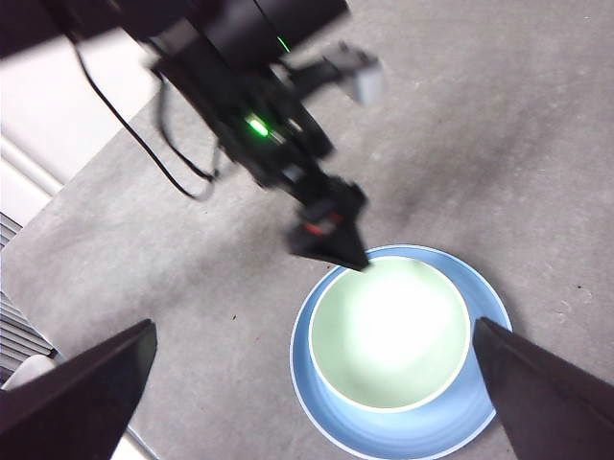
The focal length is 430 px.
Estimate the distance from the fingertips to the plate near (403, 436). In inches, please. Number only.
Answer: 11.2
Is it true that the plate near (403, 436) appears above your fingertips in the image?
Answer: no
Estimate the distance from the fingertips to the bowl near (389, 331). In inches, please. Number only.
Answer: 12.0
